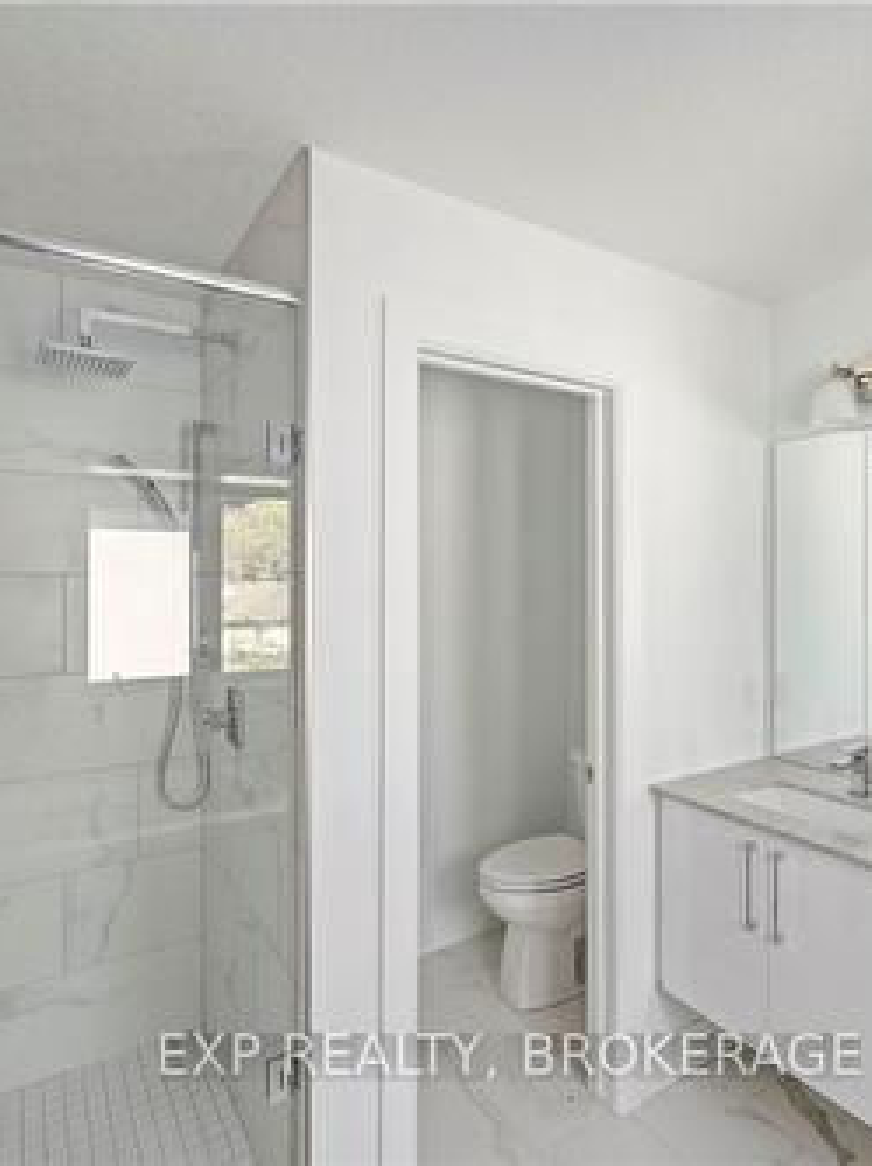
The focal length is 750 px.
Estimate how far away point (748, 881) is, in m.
1.96
